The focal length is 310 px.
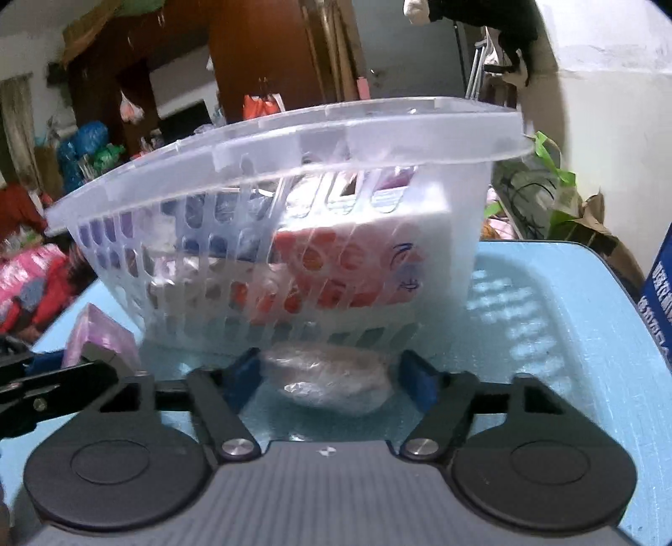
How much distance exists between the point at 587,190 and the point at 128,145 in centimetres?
338.6

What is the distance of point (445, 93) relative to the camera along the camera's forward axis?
2.017 m

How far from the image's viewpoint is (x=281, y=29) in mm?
1658

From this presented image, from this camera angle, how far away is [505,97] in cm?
104.2

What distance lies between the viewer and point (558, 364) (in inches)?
5.54

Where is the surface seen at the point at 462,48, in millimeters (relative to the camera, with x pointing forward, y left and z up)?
(1780, -994, 1802)

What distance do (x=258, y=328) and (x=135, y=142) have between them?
325.8 cm

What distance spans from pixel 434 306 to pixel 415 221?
0.171 feet

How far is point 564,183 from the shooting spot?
0.482 metres

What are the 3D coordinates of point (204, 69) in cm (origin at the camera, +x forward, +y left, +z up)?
(222.7, 120.3, 195.9)

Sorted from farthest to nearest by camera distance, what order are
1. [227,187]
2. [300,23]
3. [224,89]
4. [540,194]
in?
[224,89] → [300,23] → [540,194] → [227,187]

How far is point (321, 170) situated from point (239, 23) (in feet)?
8.198

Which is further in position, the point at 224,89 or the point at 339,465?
the point at 224,89

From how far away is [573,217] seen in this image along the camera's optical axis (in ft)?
1.820

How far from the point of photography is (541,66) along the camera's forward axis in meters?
0.720

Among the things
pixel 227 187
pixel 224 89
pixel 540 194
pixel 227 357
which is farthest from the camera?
pixel 224 89

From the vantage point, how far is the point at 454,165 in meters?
0.112

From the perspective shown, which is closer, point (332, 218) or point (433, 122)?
point (433, 122)

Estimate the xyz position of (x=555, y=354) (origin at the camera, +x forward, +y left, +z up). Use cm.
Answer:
(14.7, -13.0, -4.4)

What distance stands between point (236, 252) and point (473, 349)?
141mm

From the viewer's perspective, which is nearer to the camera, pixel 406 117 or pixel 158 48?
pixel 406 117

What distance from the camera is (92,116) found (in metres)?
2.187

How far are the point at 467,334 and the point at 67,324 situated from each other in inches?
15.64
